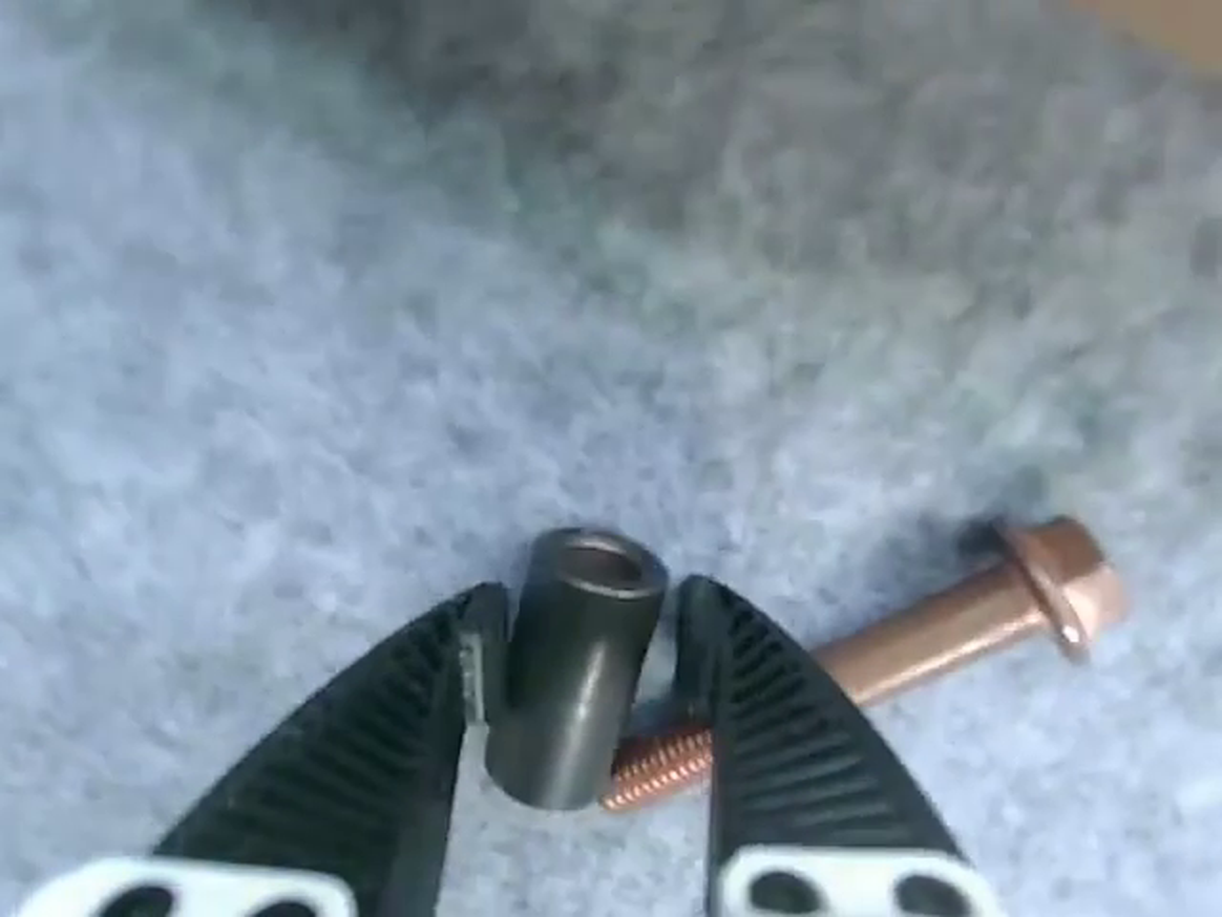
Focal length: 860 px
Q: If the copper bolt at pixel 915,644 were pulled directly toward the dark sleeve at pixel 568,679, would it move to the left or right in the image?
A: Left
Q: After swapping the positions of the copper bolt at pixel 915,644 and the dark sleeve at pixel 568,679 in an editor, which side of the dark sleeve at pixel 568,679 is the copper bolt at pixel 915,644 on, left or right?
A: Left
